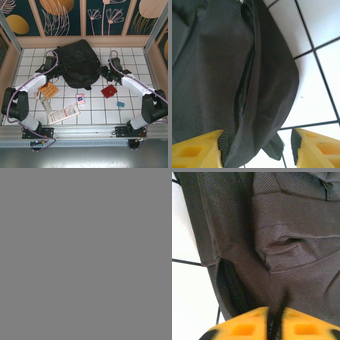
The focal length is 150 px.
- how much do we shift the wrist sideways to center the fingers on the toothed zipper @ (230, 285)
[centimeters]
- 3.0 cm to the left.
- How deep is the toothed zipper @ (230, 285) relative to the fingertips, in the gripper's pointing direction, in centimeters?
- About 1.2 cm.
